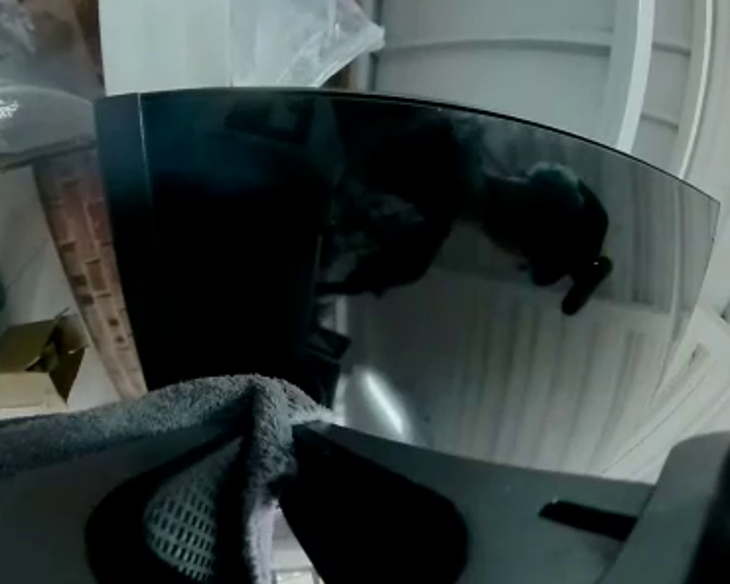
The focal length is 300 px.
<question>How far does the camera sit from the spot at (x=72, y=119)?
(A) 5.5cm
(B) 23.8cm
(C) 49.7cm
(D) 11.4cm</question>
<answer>D</answer>
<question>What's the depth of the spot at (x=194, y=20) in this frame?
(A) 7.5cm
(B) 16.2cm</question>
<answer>A</answer>
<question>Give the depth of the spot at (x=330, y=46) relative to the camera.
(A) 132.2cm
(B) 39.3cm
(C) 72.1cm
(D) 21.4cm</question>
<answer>D</answer>
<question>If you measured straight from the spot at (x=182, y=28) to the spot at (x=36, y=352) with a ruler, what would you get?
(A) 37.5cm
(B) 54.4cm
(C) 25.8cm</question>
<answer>B</answer>
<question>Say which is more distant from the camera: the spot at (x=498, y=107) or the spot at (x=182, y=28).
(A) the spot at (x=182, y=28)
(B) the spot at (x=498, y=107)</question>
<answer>B</answer>
